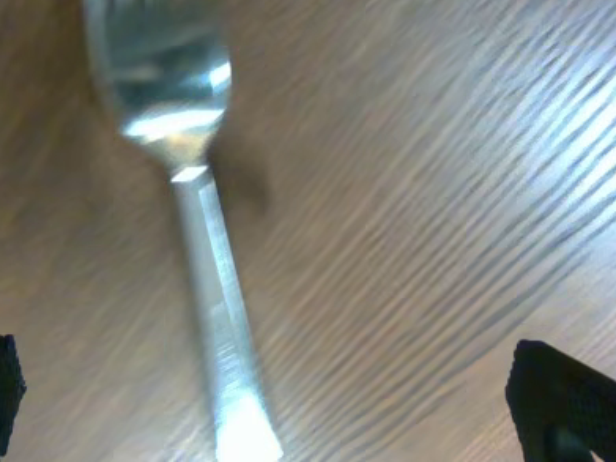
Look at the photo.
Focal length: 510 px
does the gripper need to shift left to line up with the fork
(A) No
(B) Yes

(B)

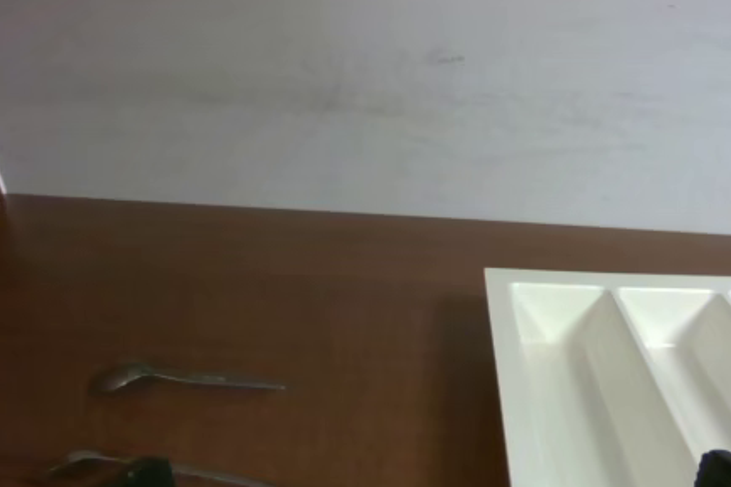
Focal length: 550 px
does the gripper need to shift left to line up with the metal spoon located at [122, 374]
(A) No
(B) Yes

(B)

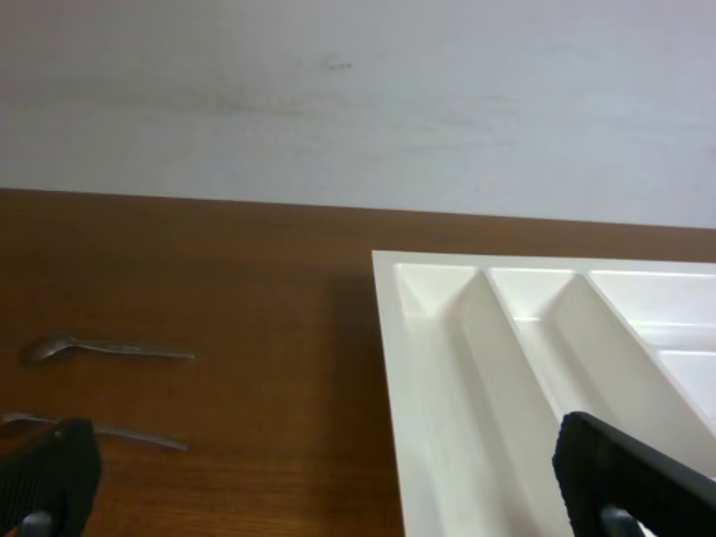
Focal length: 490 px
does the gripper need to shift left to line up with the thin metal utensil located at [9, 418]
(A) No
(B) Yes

(B)

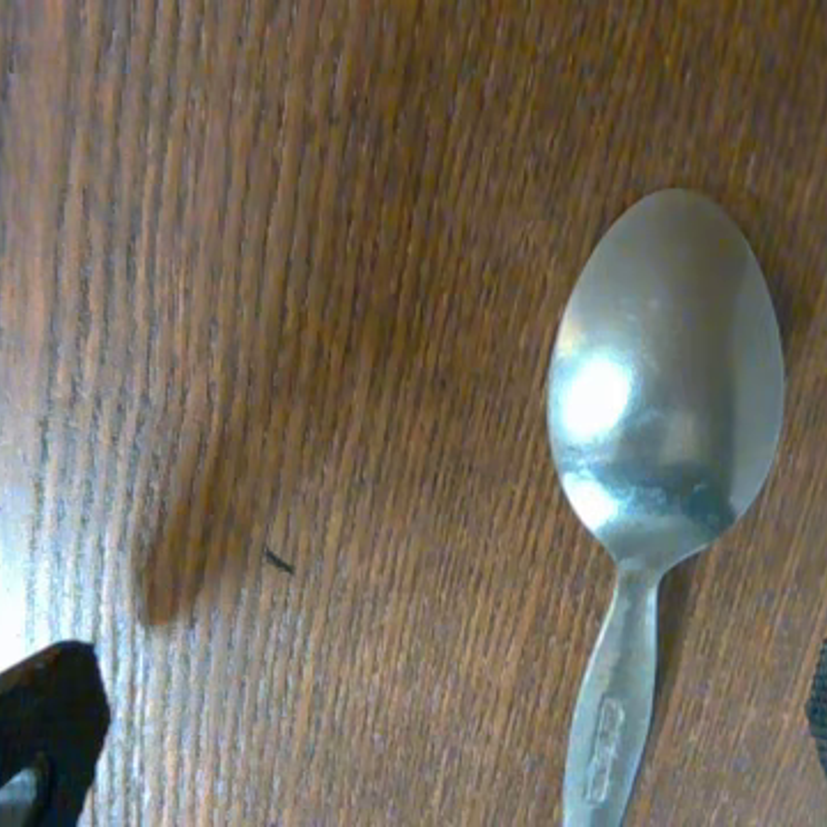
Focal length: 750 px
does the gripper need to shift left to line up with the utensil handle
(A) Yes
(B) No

(B)

